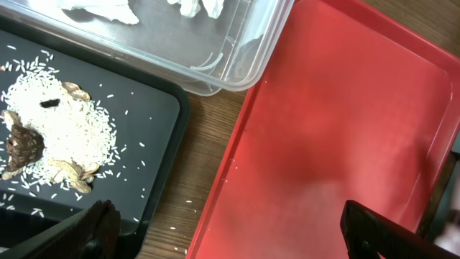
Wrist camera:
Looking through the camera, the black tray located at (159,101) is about 24.9 cm away.
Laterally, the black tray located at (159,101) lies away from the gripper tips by 7.6 cm to the left.
